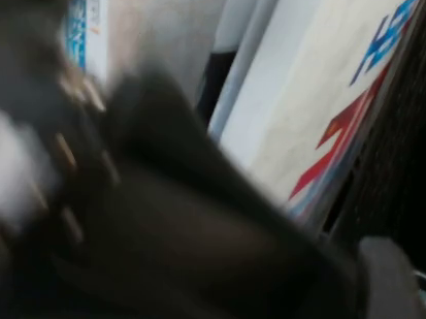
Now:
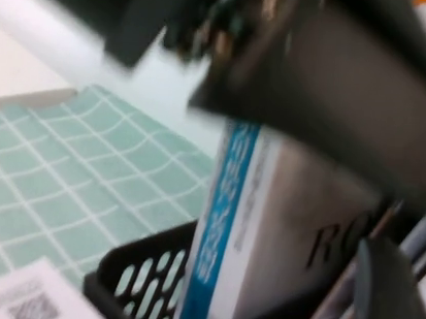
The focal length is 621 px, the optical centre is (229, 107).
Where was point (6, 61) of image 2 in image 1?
out of view
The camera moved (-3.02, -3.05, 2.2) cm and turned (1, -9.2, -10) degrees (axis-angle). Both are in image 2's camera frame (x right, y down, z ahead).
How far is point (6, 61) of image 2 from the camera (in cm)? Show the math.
Same point in image 1: out of view, so can't triangulate
Depth by eye ≈ 88.7 cm
